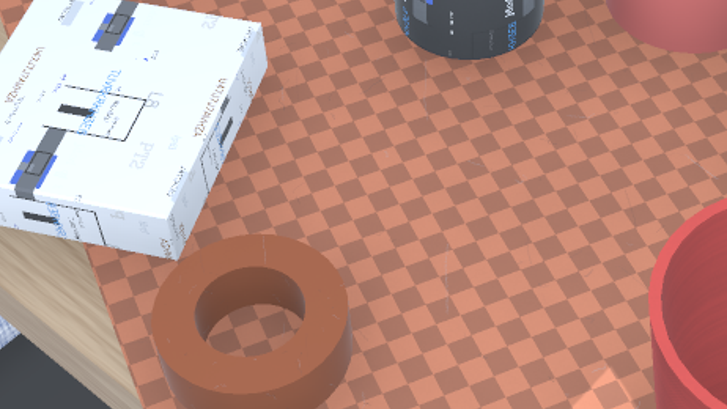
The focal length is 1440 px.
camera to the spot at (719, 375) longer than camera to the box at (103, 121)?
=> no
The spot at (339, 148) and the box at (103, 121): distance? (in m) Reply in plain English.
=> Roughly 0.077 metres.
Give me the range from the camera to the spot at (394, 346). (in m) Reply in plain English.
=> 0.430 metres from the camera.
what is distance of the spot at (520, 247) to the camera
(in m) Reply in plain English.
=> 0.451 metres, roughly.
